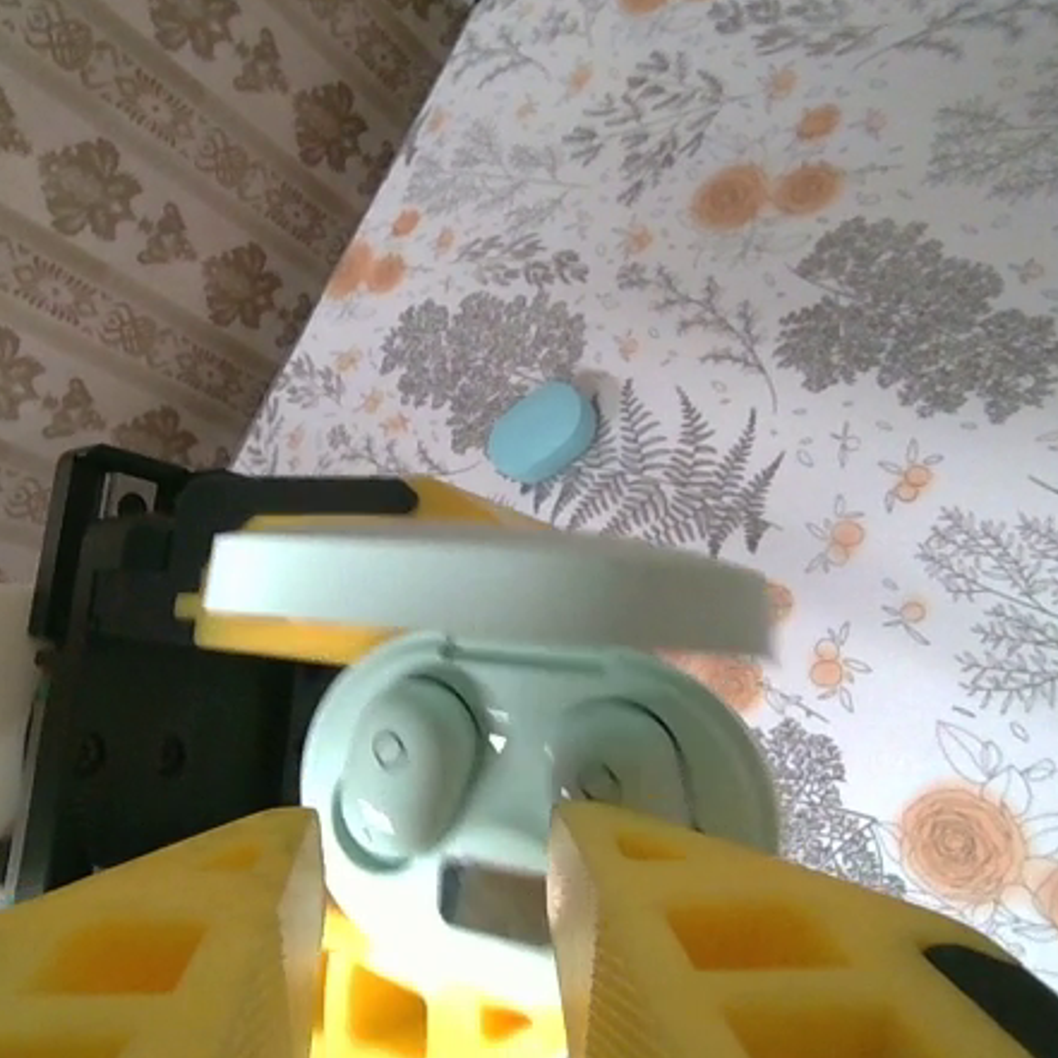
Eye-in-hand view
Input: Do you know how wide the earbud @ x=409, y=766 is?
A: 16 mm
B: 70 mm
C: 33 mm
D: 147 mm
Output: A
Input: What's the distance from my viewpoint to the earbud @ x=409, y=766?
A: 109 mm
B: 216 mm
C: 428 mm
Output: A
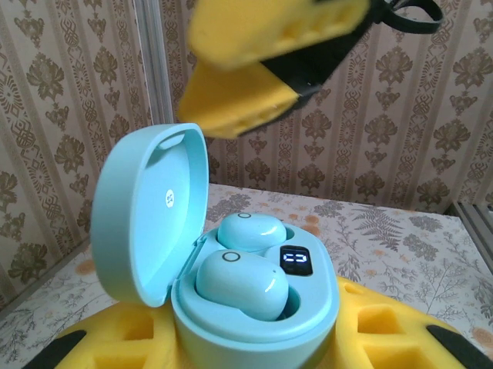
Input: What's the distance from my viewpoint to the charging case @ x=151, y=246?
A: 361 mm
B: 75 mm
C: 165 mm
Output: B
